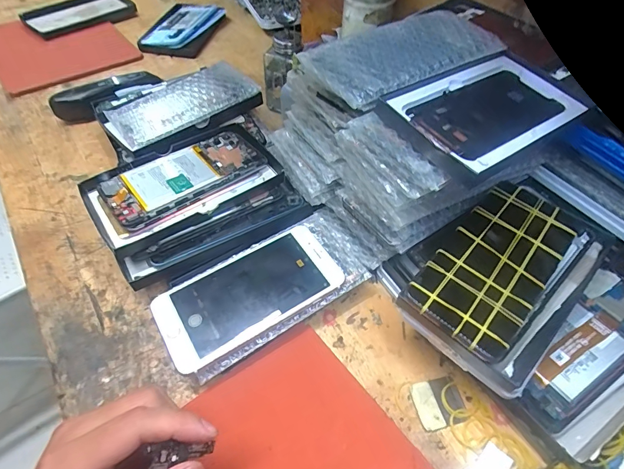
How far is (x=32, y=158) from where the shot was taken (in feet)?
1.520

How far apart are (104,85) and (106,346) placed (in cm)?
35.3

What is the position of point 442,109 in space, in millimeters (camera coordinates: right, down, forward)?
(102, -97, 298)

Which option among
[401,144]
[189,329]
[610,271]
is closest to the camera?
[401,144]

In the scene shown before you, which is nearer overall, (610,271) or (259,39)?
(610,271)

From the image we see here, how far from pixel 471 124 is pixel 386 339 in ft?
0.636

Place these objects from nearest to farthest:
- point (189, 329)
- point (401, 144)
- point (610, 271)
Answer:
point (401, 144)
point (189, 329)
point (610, 271)

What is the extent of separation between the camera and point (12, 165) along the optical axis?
1.489 feet

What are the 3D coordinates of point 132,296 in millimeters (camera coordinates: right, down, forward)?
(-168, 58, 359)

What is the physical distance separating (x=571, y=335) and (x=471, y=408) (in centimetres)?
10.0

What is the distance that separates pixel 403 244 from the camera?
1.092ft

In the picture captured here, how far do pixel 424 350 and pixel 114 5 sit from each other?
0.774m

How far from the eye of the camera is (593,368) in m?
0.290

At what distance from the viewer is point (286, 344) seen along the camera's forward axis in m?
0.328

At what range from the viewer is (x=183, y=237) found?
1.199 feet

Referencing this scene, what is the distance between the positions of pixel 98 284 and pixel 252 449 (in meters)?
0.211

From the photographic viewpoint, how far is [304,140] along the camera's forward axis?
389 mm

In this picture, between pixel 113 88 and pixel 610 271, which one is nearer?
pixel 610 271

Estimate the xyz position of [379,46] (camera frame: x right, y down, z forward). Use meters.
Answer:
(0.058, -0.160, 0.328)

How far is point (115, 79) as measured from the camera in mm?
516

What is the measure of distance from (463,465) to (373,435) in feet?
0.225

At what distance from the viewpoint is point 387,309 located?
362mm

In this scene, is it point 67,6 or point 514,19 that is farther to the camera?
point 67,6
